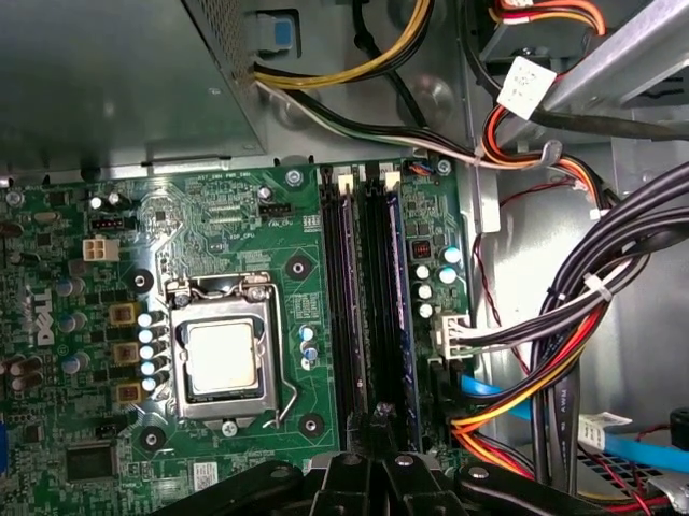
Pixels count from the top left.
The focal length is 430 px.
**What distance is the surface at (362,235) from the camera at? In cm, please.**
20.0cm, roughly.

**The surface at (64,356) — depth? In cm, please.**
20.0cm or so.

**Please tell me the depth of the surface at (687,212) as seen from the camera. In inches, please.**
Approximately 5.4in.

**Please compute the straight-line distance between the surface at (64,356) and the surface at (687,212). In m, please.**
It comes to 0.260m.

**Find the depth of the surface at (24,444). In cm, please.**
Around 19.8cm.

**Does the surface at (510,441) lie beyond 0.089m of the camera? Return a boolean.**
True

